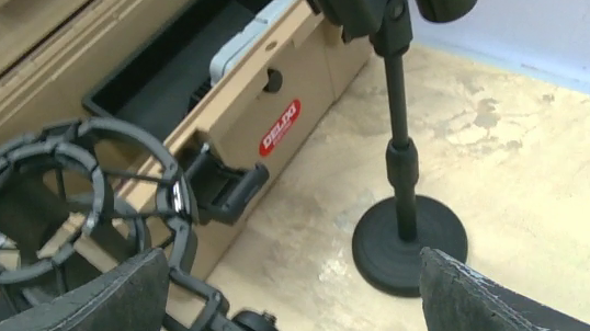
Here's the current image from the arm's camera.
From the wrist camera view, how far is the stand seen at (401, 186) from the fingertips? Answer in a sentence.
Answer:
The stand seen at (401, 186) sits 24.6 cm from the gripper's fingertips.
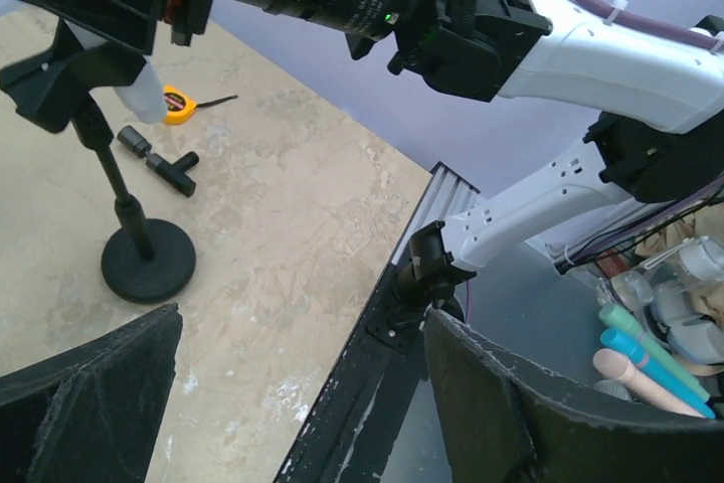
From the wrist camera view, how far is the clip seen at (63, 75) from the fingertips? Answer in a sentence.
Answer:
The clip seen at (63, 75) sits 22.0 cm from the gripper's fingertips.
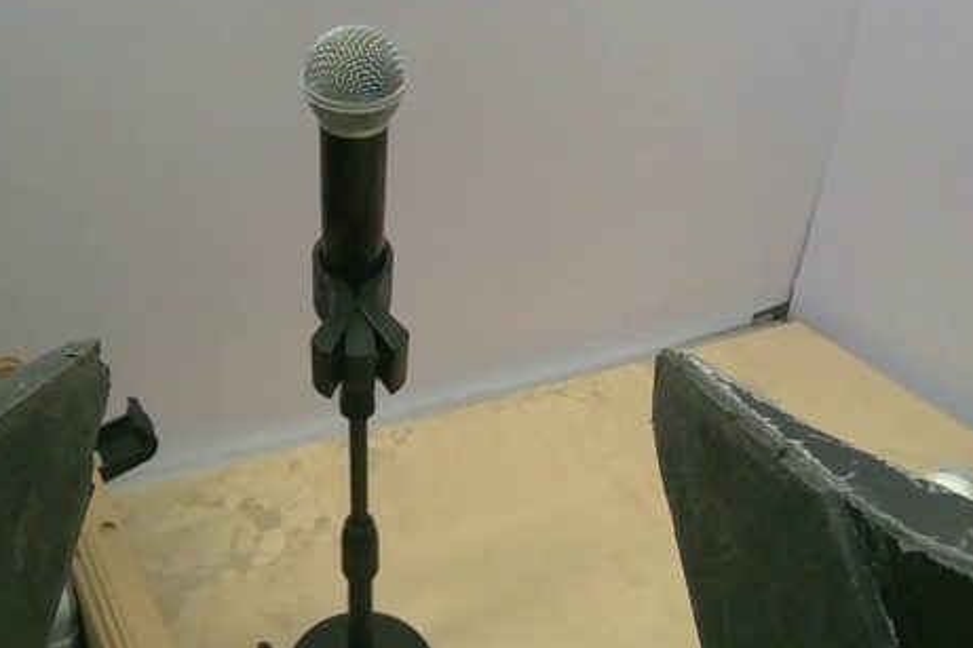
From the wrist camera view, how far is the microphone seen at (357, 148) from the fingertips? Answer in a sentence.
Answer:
The microphone seen at (357, 148) sits 31.3 cm from the gripper's fingertips.
